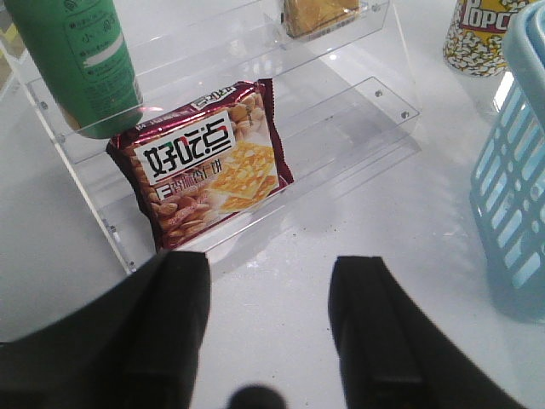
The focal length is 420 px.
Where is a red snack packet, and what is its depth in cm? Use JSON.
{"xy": [209, 161], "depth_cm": 35.3}
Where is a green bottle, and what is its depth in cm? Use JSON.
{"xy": [77, 60], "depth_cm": 29.0}
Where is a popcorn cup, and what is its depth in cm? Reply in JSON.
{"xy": [481, 34], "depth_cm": 51.0}
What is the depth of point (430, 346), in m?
0.079
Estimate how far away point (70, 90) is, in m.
0.309
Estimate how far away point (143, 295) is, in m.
0.091
